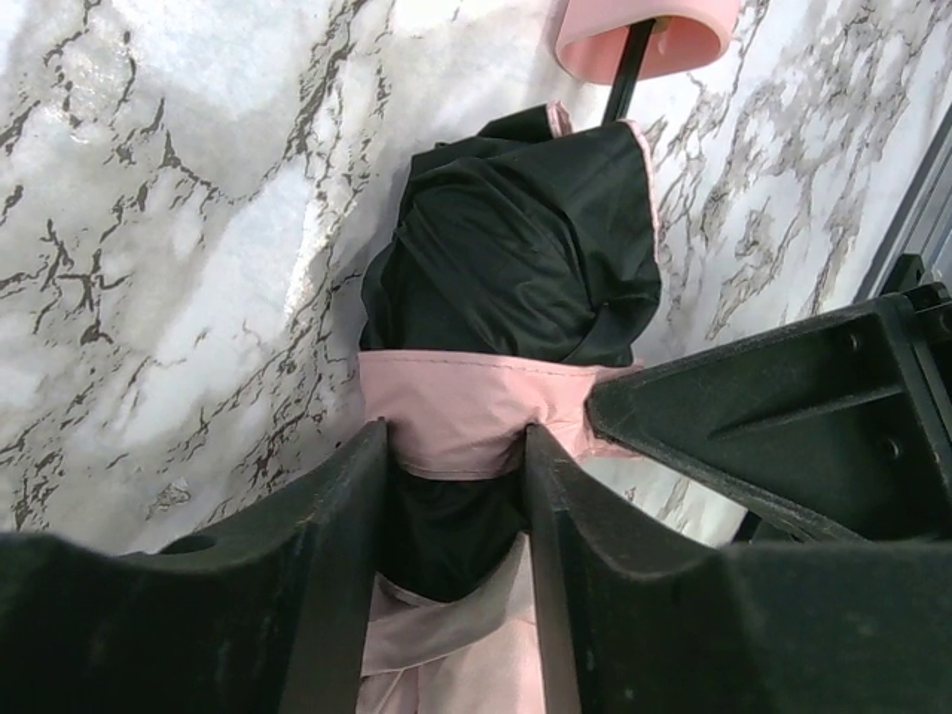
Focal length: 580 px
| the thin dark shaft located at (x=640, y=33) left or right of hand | Right |
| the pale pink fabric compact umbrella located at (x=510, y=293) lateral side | Right |
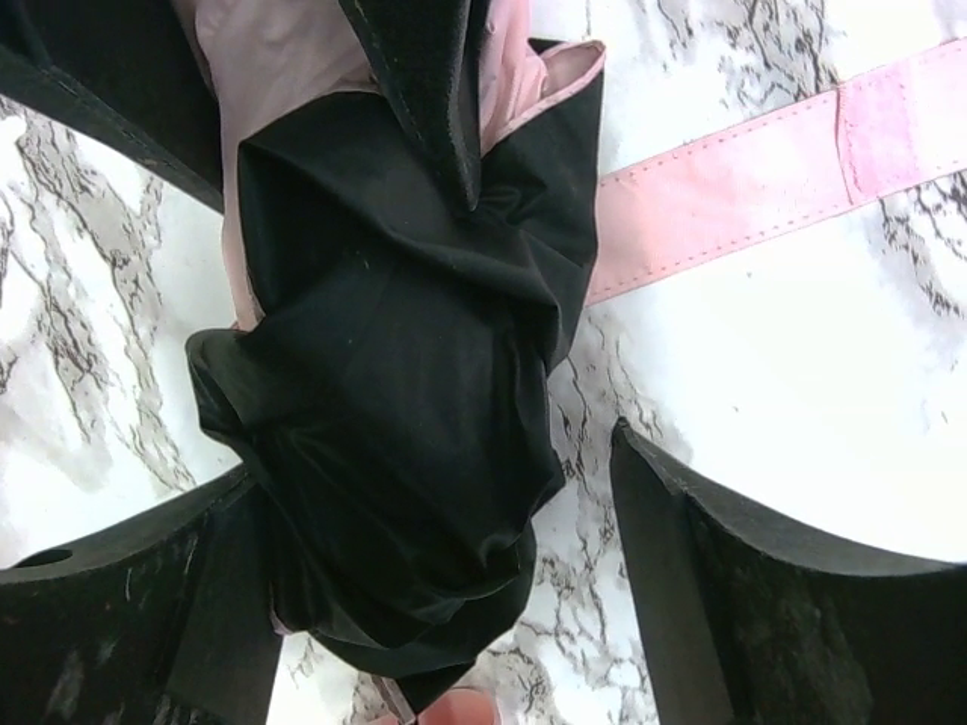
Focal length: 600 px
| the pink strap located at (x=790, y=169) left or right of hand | Right |
